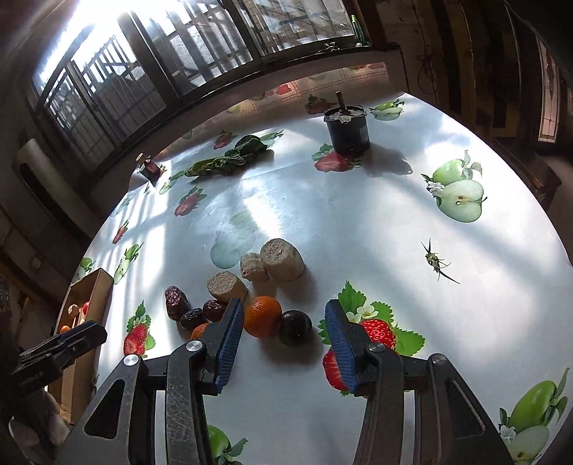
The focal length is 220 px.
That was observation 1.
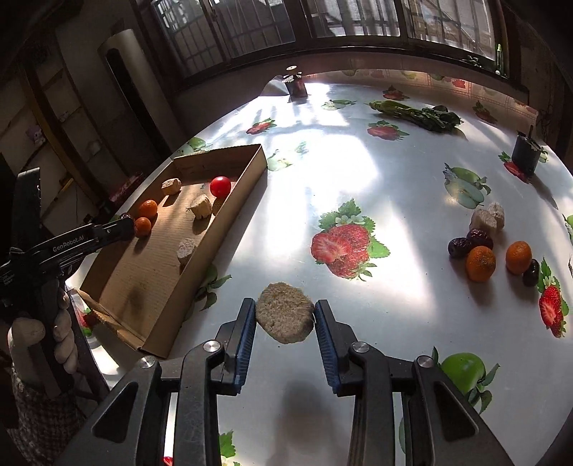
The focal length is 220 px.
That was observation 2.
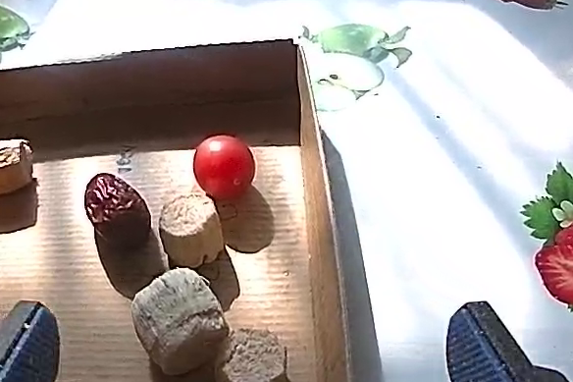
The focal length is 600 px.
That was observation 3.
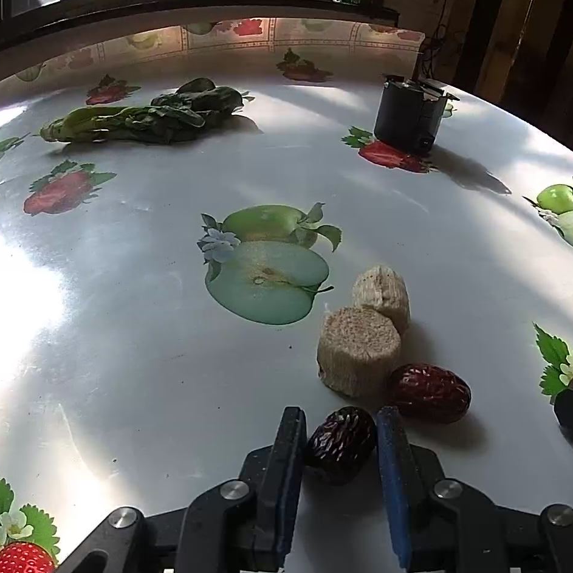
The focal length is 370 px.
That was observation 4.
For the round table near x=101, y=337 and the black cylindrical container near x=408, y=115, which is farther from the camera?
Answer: The black cylindrical container lies farther out.
